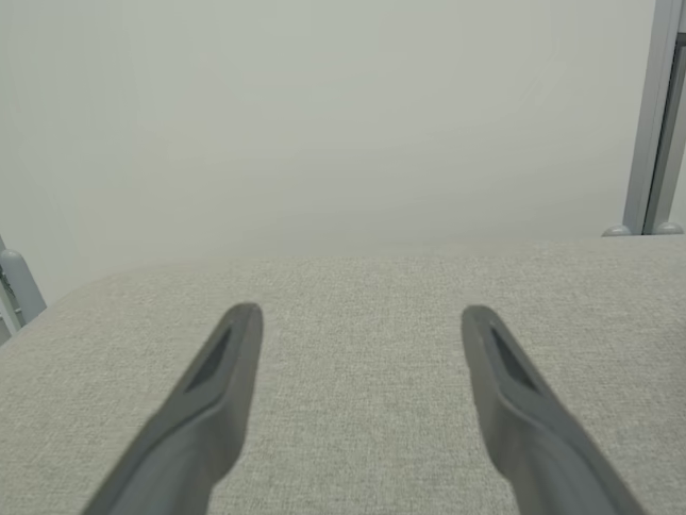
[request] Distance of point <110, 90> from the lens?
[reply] 739 millimetres
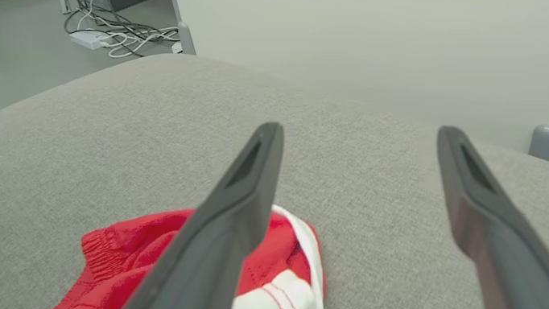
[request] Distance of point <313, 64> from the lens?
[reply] 857 millimetres
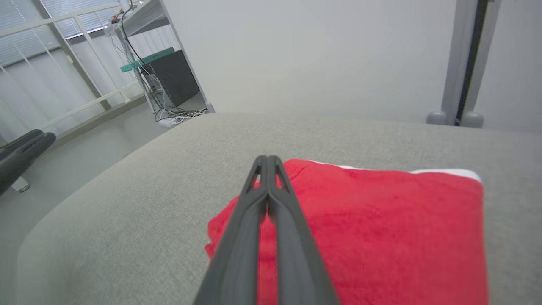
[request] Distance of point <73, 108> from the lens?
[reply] 2293 millimetres
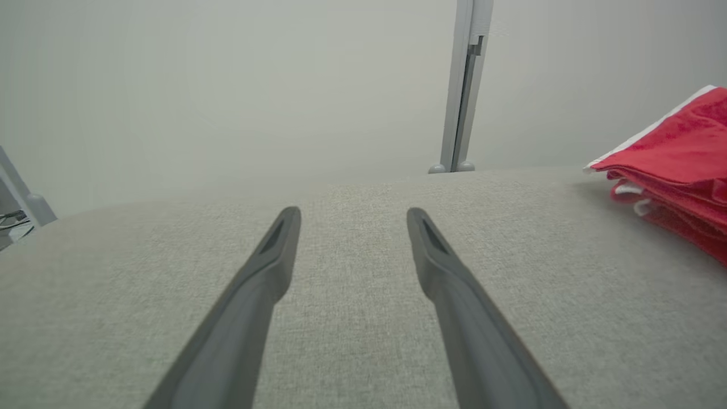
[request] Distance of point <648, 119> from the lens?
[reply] 626 millimetres
